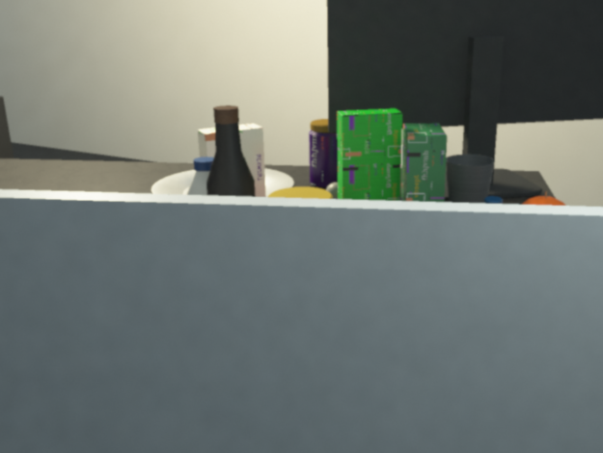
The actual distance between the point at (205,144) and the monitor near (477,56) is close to 19.9 inches.
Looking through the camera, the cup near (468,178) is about 42.3 inches away.
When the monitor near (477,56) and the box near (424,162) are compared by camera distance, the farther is the monitor.
